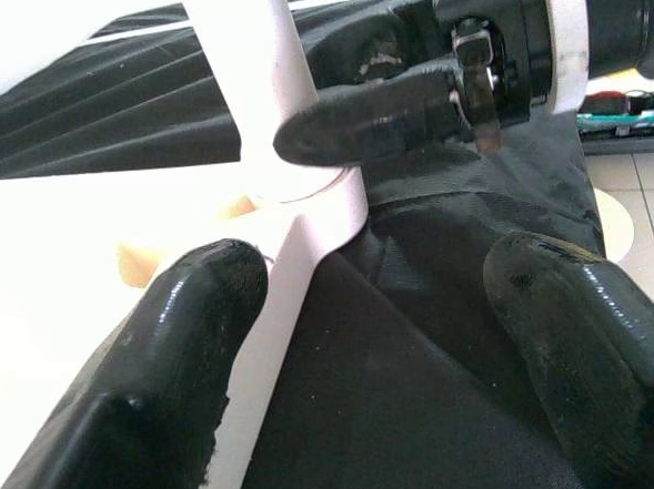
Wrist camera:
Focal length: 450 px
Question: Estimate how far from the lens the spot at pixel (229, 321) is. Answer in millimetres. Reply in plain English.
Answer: It's about 79 millimeters away.

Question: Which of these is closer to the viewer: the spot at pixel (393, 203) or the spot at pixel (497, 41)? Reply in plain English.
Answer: Should be the spot at pixel (497, 41).

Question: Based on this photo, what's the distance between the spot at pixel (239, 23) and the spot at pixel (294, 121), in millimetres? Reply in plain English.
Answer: Around 42 millimeters, point to point.

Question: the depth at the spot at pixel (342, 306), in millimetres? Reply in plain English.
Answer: Its depth is about 216 millimeters.

